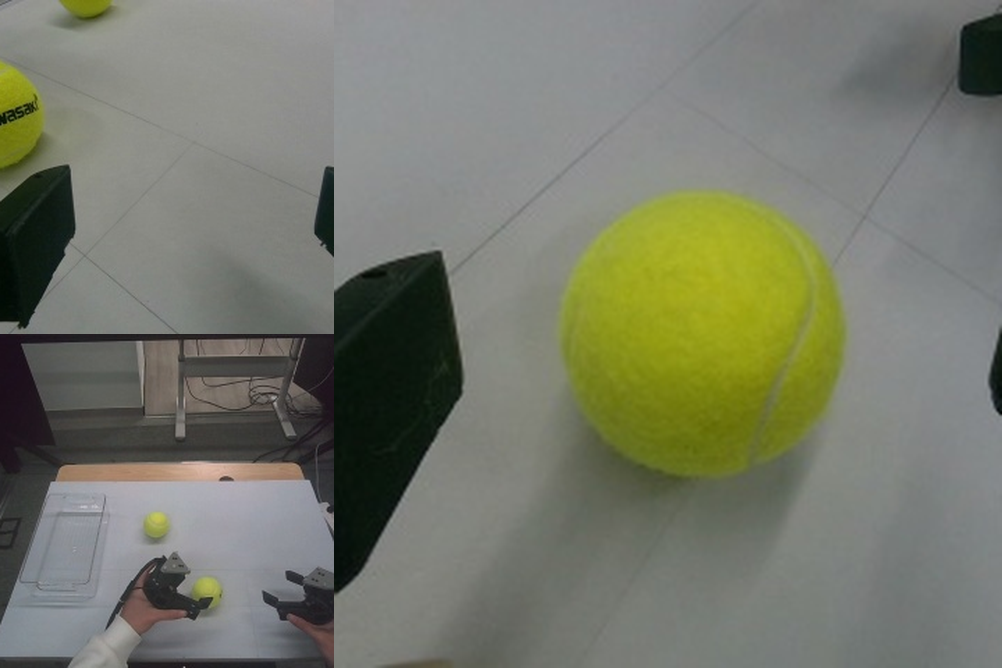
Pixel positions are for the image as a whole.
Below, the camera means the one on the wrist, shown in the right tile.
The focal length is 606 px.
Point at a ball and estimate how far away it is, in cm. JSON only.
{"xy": [702, 336], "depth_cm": 11.6}
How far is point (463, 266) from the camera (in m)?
0.178
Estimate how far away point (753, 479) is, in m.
0.168
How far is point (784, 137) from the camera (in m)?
0.237
